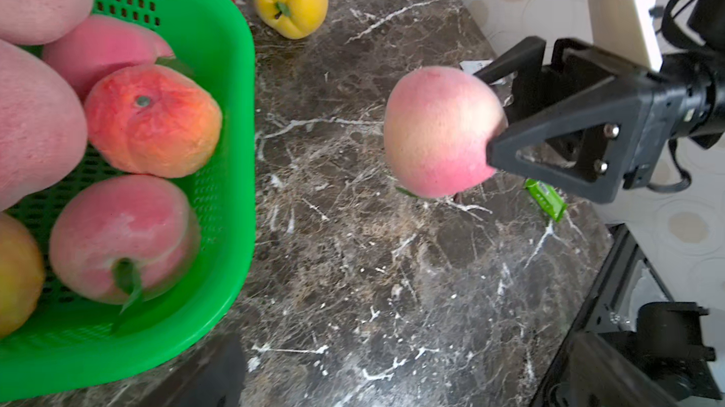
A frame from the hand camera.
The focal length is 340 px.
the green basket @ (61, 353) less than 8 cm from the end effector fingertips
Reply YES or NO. NO
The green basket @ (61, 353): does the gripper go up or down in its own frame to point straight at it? down
